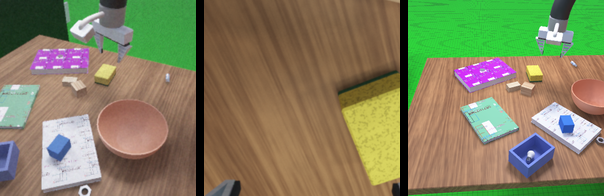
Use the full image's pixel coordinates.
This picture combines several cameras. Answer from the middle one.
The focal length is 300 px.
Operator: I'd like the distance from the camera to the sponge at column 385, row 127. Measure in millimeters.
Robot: 244 mm
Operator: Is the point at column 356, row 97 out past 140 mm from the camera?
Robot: Yes
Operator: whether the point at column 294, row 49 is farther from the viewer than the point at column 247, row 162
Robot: No
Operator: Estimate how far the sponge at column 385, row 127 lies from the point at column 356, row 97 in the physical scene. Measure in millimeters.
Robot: 35 mm
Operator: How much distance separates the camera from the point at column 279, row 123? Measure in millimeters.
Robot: 288 mm
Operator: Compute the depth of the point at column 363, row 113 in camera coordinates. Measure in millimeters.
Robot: 239 mm
